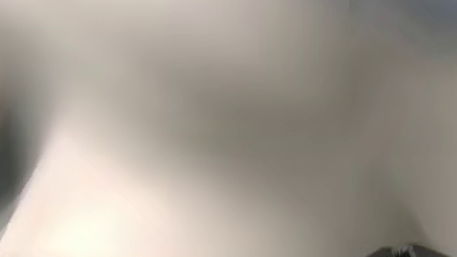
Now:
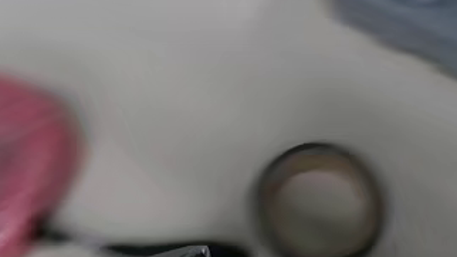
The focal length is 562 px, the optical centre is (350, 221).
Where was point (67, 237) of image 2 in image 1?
out of view
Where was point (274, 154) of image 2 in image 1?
out of view
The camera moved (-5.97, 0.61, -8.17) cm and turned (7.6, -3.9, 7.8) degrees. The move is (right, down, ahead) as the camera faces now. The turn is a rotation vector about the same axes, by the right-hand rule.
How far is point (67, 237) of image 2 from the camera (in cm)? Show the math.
In image 1: out of view, so can't triangulate
Depth by eye ~ 16.5 cm
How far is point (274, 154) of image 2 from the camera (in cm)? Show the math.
In image 1: out of view, so can't triangulate
Depth by eye ~ 17.9 cm
